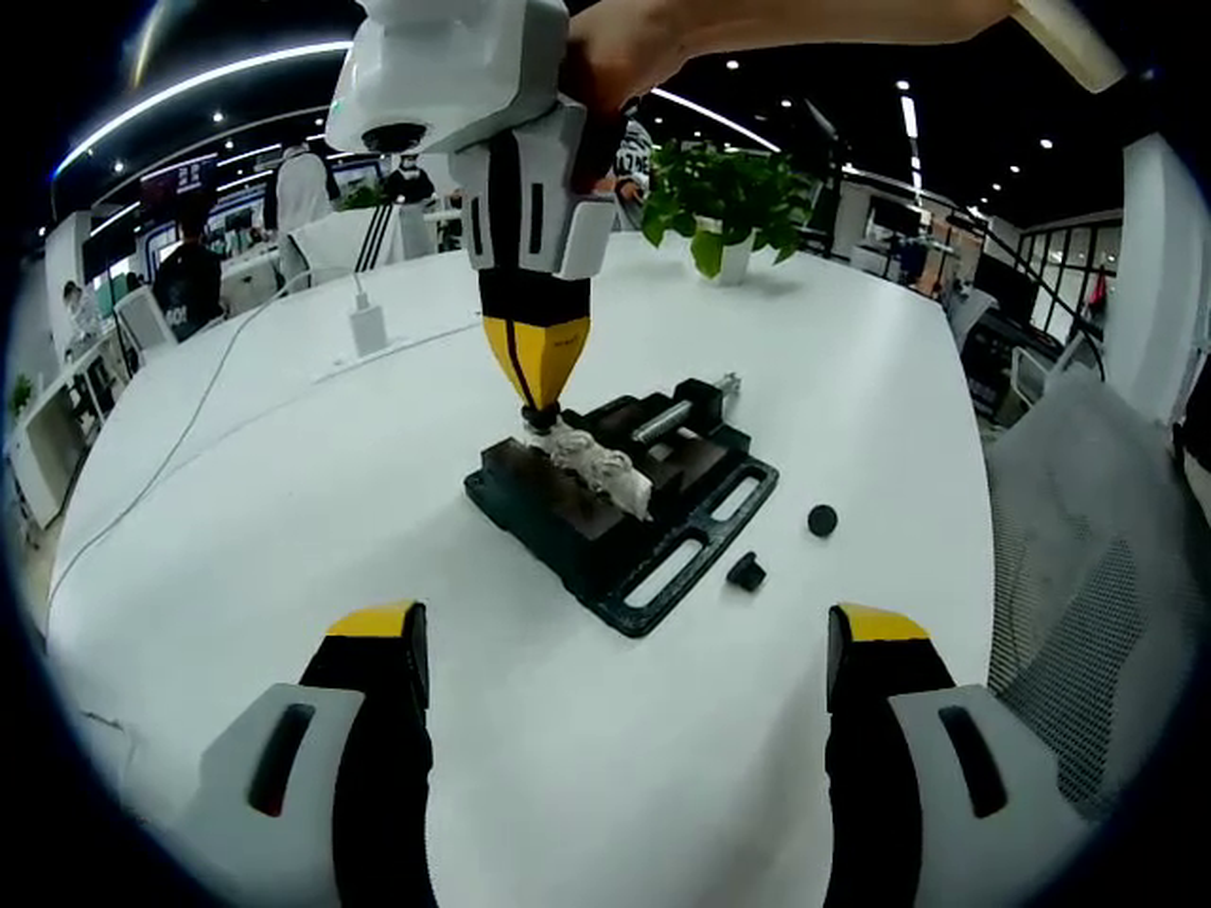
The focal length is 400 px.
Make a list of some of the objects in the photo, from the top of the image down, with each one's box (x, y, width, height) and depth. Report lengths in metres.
- black round cap: [361, 123, 67, 30], 0.085 m
- green potted plant: [643, 144, 171, 140], 0.615 m
- white power adapter: [350, 289, 38, 70], 0.354 m
- black round cap: [522, 405, 38, 28], 0.184 m
- black rubber knob: [808, 505, 30, 34], 0.209 m
- black rubber knob: [727, 552, 39, 40], 0.179 m

